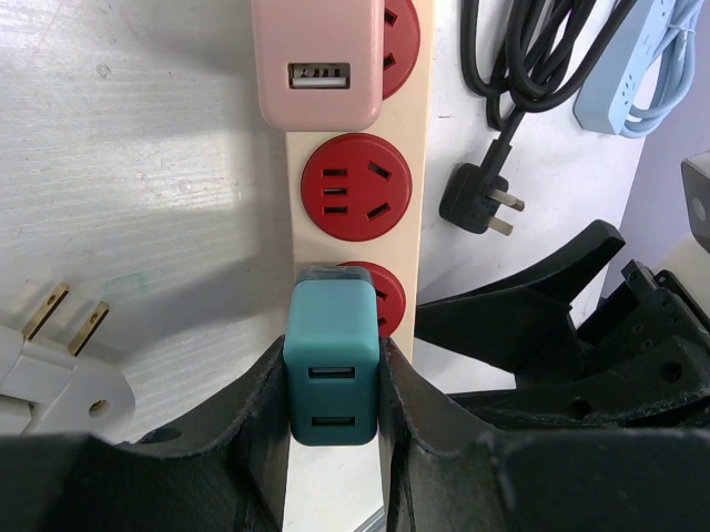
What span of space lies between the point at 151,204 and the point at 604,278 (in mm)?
570

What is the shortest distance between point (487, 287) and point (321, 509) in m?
0.17

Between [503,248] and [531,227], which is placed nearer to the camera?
[503,248]

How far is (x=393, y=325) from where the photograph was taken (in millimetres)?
161

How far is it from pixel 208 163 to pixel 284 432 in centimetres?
9.0

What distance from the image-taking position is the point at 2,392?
11.0 centimetres

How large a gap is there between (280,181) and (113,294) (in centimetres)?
7.0

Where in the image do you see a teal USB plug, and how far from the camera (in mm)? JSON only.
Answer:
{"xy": [331, 360], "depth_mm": 117}

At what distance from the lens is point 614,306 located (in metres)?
0.20

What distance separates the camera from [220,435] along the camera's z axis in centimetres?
7.1

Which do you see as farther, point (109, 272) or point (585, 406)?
point (585, 406)

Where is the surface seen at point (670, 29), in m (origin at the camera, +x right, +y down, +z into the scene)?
(0.253, -0.197, 0.351)

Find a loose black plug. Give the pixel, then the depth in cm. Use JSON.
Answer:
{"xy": [477, 205], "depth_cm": 24.5}

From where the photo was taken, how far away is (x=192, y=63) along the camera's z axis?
0.425 feet

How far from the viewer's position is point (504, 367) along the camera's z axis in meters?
0.26

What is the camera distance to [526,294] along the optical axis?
0.23 m

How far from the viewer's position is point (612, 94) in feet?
1.02

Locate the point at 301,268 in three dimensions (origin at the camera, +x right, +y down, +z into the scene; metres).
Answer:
(-0.022, 0.000, 0.154)

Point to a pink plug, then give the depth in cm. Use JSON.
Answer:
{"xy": [318, 61], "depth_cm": 10.4}

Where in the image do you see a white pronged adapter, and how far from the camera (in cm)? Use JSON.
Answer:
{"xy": [56, 377], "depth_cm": 11.7}
